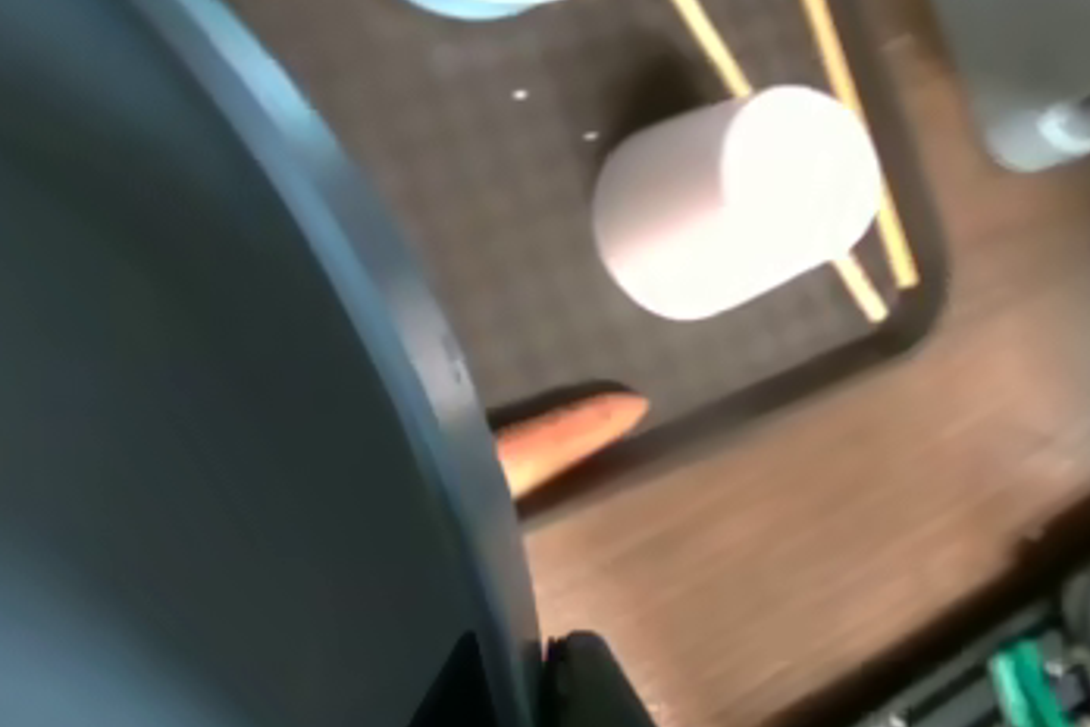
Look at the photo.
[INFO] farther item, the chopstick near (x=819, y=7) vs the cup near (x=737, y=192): The chopstick
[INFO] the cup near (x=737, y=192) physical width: 6.4 centimetres
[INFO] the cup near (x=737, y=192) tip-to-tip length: 10.3 centimetres
